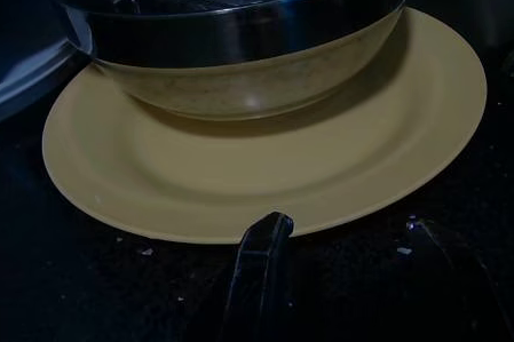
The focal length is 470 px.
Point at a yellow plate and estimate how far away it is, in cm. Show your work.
Location: (158, 174)
Endpoints: (51, 177), (484, 98)
Span in pixels = sqrt((484 - 51)^2 + (177 - 98)^2) = 440 px
Actual span ≈ 19.2 cm
Depth = focal length * actual span / span in pixels = 470 * 19.2 / 440 = 20.5 cm
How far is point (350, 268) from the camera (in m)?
0.164
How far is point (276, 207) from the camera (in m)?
0.178
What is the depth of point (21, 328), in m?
0.160
